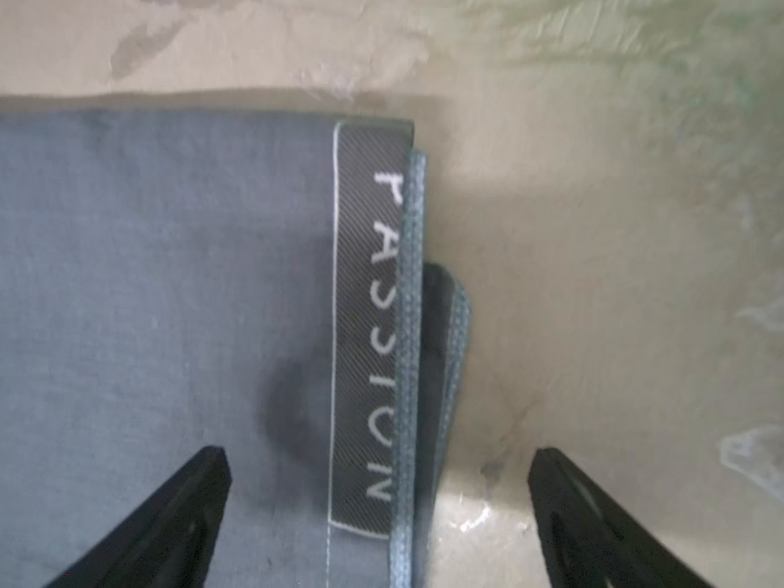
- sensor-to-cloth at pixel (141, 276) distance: 0.11 m
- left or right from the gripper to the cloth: left
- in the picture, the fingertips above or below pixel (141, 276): below
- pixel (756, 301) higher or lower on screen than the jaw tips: higher
